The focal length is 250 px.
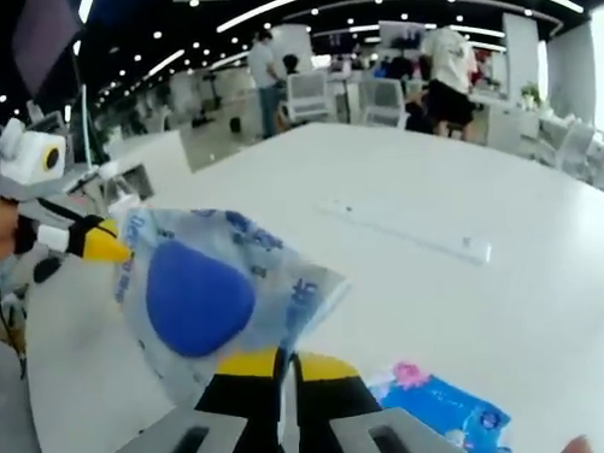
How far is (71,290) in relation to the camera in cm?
32.2

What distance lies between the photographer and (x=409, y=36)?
7.118ft

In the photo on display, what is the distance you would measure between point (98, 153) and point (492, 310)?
1.023m

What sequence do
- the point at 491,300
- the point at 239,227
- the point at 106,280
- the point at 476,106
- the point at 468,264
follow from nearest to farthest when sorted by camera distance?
the point at 239,227 → the point at 491,300 → the point at 468,264 → the point at 106,280 → the point at 476,106

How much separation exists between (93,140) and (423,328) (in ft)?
3.119

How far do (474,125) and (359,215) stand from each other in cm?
280.4

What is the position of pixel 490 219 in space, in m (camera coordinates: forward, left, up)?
(0.349, -0.321, 0.015)

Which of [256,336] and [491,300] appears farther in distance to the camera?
[491,300]

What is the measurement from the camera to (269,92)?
3100 mm

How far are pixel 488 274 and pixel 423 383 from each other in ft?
0.590

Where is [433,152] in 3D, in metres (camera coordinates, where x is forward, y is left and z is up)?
(0.631, -0.370, 0.210)

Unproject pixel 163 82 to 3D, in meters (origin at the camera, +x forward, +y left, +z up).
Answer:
(4.030, 2.738, 2.982)

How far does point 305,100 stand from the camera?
2.565 metres

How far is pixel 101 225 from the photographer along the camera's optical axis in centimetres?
18.9

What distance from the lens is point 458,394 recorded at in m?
0.149

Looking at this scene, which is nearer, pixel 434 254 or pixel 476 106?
pixel 434 254

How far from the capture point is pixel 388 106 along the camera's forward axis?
2.154 meters

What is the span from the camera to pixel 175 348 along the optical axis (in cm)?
15.1

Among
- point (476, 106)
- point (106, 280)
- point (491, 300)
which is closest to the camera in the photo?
point (491, 300)

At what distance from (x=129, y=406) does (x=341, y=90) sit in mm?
3783

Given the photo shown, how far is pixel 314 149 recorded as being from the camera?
73.2 cm

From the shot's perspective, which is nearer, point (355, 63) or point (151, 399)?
point (151, 399)

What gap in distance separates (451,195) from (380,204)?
15.0 cm
